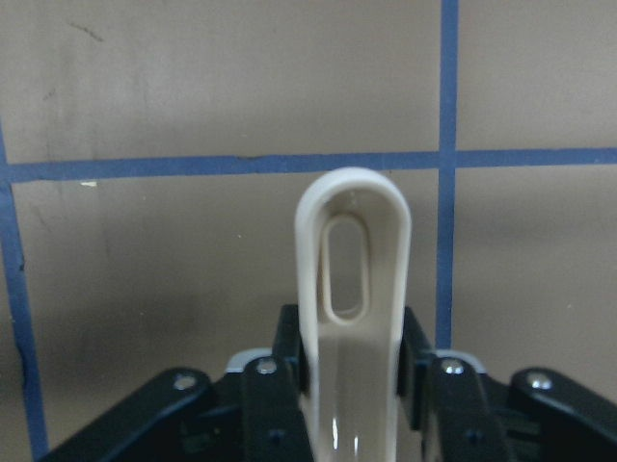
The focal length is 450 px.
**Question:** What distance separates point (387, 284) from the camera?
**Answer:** Its depth is about 14.6 centimeters.

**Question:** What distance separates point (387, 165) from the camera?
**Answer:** Its depth is about 24.9 centimeters.

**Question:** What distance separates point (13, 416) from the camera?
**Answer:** Its depth is about 25.1 centimeters.

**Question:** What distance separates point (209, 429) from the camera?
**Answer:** Its depth is about 10.1 centimeters.

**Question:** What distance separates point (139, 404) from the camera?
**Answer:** Its depth is about 9.4 centimeters.

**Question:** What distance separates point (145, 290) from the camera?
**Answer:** Its depth is about 24.7 centimeters.

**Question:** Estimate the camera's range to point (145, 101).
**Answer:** Approximately 23.2 centimeters.

